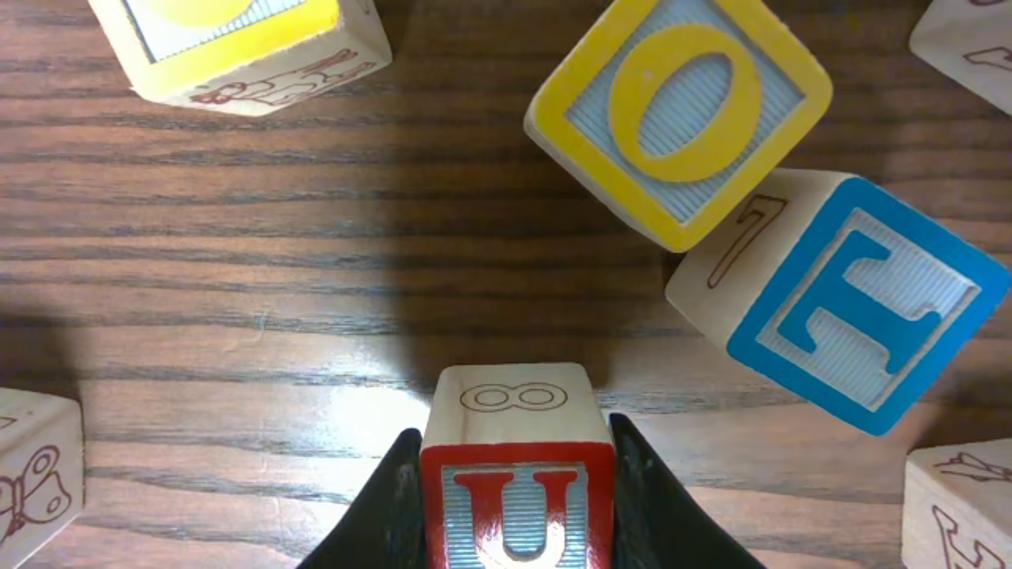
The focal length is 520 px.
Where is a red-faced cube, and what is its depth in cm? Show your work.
Location: (517, 449)
Endpoints: (421, 466), (614, 466)
Apparent size = 614 - 421 = 193 px
True size ≈ 2.9 cm
Distance = focal length × true size / apparent size = 520 × 2.9 / 193 = 7.8 cm
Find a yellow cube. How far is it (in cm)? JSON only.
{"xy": [230, 56], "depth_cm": 6.5}
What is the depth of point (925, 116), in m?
0.09
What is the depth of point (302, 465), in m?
0.11
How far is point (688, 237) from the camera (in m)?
0.07
